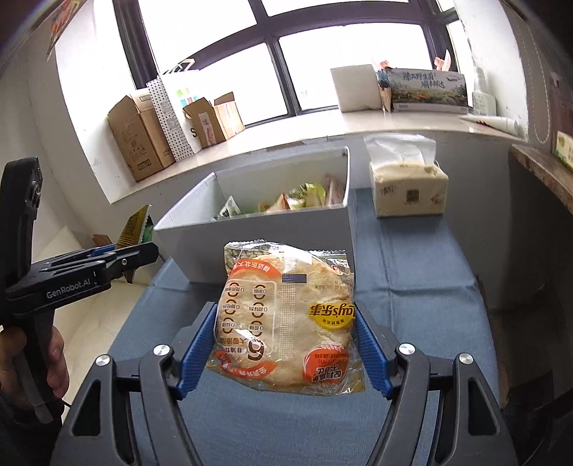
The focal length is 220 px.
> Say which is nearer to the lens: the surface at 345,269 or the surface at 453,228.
Depth-wise, of the surface at 345,269 and the surface at 453,228, the nearer is the surface at 345,269.
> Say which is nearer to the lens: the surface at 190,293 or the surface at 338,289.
Depth-wise, of the surface at 190,293 and the surface at 338,289, the nearer is the surface at 338,289.
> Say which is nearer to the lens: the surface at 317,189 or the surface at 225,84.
Depth-wise, of the surface at 317,189 and the surface at 225,84, the nearer is the surface at 317,189.
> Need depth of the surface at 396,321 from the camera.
In camera coordinates, the surface at 396,321 has a depth of 215 millimeters.
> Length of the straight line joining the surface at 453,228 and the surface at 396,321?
Straight-line distance, the surface at 453,228 to the surface at 396,321: 418 millimeters.
